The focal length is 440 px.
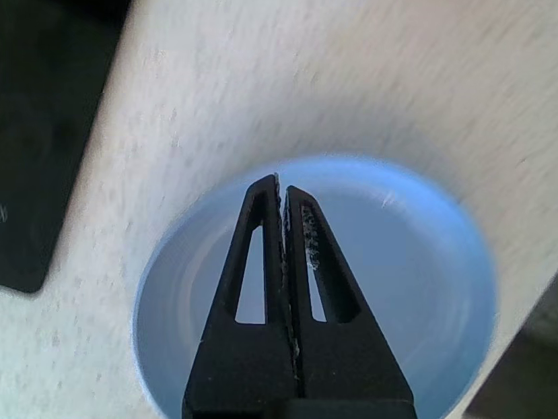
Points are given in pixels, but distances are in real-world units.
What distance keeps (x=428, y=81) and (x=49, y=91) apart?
196 mm

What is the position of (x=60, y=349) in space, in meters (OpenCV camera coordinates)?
(-0.136, 0.087, 0.258)

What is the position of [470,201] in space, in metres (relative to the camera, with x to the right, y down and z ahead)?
(0.111, -0.005, 0.267)

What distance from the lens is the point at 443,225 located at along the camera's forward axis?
25.4 cm

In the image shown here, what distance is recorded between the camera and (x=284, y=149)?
0.24 metres

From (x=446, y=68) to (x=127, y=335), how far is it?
240 millimetres

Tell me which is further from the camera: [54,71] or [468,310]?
[468,310]

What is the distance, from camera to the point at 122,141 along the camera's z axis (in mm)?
224

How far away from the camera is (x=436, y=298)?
10.97 inches

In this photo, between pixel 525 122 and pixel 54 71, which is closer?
pixel 54 71

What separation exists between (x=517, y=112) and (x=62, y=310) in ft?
0.93

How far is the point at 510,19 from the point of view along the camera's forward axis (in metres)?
0.24

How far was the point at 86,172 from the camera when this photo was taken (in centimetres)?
22.5

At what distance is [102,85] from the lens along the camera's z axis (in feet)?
0.69

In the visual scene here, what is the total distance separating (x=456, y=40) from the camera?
23.7 cm

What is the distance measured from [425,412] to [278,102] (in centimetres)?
20.9

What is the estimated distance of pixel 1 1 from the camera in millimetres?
192

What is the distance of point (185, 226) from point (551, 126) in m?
0.21

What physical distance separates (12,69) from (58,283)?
12.0 centimetres

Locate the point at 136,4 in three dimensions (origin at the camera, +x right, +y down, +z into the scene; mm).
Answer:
(-69, -99, 205)
